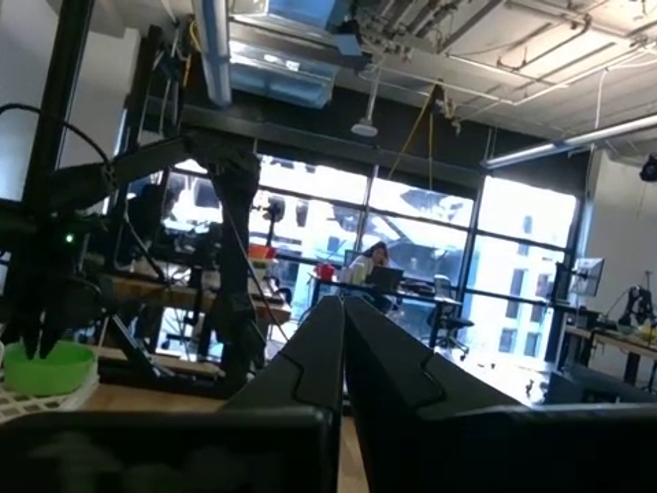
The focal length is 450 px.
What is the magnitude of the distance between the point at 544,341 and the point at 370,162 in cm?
268.9

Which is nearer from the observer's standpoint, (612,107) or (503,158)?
(612,107)

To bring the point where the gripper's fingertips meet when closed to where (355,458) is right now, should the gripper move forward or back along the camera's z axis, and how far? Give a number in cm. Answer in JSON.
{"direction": "forward", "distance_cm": 52.5}

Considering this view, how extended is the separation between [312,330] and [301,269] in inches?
170.64

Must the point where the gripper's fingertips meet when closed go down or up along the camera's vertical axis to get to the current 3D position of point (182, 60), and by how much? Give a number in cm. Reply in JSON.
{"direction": "up", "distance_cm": 156.9}

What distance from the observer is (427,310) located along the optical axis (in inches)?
178.36

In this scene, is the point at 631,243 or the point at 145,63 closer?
the point at 145,63

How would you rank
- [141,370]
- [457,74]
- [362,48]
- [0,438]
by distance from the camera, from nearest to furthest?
[0,438] → [141,370] → [362,48] → [457,74]

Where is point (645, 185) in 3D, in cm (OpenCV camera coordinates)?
(311.8, -60.1, 449.9)

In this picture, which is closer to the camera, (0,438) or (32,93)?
(0,438)

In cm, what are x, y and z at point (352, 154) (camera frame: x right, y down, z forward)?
(24.8, -98.1, 475.6)

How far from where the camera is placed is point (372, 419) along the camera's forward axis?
3.19 inches

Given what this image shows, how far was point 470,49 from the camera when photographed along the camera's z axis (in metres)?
3.651

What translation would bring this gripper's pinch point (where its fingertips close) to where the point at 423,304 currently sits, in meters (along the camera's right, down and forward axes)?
(0.937, 0.561, 4.399)

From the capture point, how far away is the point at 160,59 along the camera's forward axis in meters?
3.533

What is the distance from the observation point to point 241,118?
4615 mm

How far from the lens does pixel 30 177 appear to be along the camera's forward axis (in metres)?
0.659

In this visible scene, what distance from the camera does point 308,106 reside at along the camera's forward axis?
4686mm

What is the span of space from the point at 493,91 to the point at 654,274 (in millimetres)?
2261

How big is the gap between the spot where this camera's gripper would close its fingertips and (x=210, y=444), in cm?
7.8

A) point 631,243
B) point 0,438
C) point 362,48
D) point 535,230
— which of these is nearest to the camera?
point 0,438

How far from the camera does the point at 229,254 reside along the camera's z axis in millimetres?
738

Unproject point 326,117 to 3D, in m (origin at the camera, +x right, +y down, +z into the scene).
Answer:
(-0.027, -1.362, 4.702)

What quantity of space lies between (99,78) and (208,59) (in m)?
0.964

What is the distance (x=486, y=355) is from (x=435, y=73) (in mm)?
2851

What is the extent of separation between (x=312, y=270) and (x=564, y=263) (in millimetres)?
2680

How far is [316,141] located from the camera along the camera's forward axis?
15.423 feet
